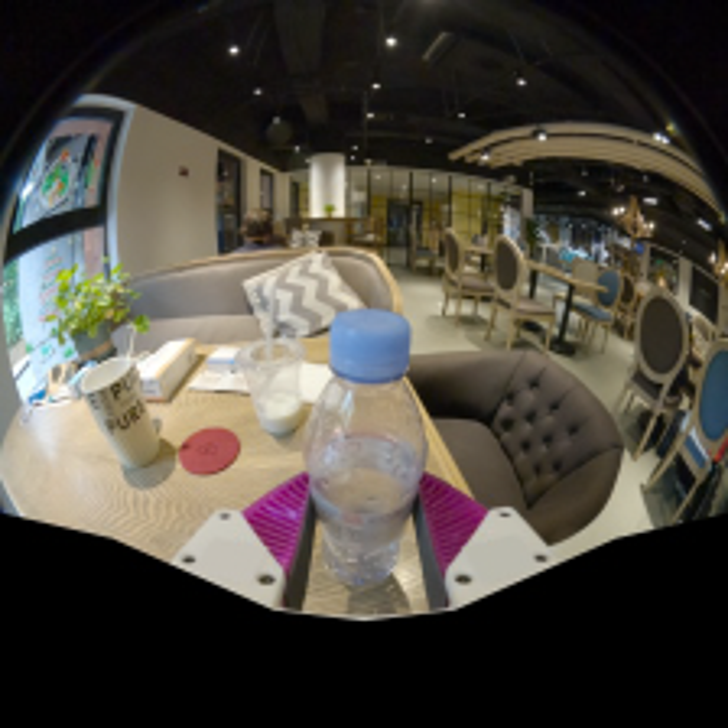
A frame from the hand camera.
Is a bottle visible? Reply YES or NO. YES
